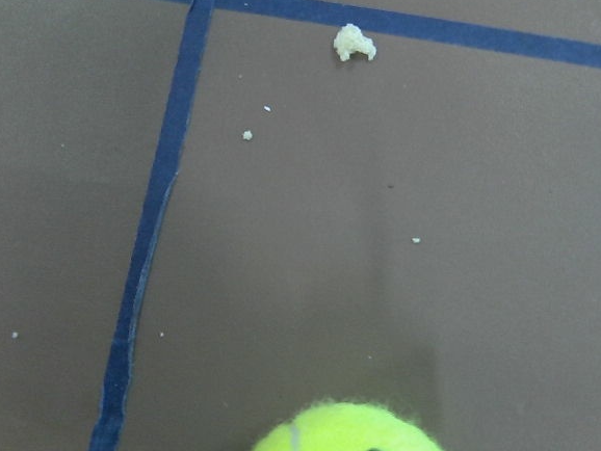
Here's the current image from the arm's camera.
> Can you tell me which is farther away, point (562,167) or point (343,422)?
point (562,167)
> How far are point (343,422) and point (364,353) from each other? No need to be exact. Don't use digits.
forty-one millimetres
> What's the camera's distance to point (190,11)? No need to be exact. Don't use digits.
one hundred ninety millimetres
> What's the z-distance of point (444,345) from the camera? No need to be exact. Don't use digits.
one hundred seventy millimetres
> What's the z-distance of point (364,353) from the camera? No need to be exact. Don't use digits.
one hundred seventy-one millimetres
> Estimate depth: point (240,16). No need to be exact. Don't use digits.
one hundred ninety millimetres
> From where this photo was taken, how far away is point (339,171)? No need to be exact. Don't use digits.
one hundred eighty millimetres
